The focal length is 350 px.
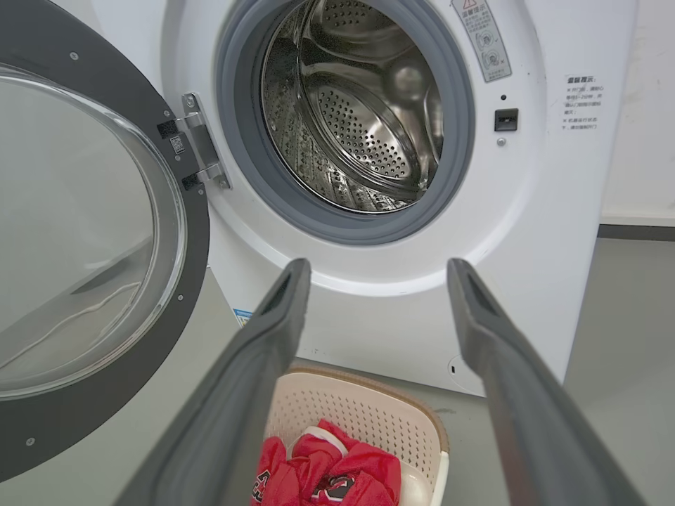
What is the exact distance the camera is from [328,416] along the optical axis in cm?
59.0

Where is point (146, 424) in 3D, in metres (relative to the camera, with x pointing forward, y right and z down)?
(0.736, -0.388, 0.348)

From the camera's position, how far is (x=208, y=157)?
535 mm

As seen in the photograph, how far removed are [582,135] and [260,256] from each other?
19.07 inches

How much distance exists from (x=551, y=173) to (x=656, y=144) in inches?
26.84

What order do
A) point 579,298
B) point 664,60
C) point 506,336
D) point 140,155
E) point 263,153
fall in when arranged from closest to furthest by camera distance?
point 506,336 → point 579,298 → point 140,155 → point 263,153 → point 664,60

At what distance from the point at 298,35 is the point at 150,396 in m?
0.846

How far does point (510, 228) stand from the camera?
38.2 centimetres

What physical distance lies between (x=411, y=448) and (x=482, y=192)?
15.19 inches

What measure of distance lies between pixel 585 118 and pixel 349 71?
1.899ft

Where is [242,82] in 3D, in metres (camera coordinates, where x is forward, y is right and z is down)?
(0.479, -0.128, -0.232)

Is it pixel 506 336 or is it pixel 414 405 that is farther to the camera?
pixel 414 405

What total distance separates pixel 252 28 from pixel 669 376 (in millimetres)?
851

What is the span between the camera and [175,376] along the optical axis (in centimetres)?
83.2

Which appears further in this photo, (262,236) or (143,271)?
(262,236)

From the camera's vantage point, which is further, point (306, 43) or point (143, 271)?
point (306, 43)

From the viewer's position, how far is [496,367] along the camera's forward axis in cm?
7.5

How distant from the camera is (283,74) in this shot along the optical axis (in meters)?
0.747

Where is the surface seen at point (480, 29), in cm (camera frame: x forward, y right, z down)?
(30.8, 13.3, -21.1)

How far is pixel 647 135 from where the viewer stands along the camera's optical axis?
722mm

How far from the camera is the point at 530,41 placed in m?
0.290

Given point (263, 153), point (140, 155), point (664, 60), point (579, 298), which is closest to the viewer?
point (579, 298)

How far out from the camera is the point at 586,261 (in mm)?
364
